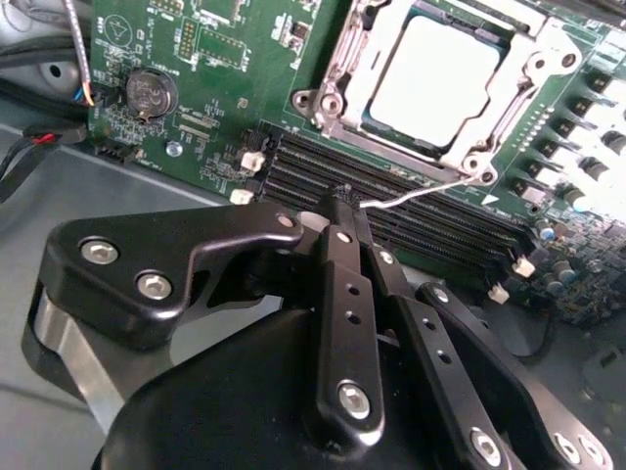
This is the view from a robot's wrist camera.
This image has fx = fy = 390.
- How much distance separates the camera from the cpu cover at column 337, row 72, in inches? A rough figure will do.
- 6 in.
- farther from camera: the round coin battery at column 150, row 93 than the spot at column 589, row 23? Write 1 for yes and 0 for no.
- 1
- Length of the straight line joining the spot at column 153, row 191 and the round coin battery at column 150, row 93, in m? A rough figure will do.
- 0.05 m.
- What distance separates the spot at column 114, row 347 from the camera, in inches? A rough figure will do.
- 3 in.
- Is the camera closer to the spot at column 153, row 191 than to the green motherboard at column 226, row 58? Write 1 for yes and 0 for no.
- 0
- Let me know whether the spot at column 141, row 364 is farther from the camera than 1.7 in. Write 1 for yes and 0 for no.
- 1
